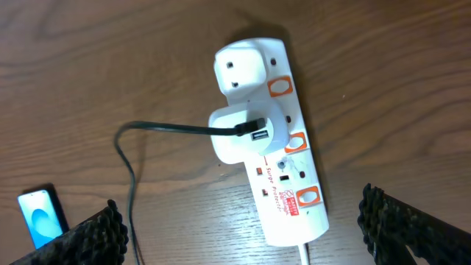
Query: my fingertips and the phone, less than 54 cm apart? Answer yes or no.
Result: yes
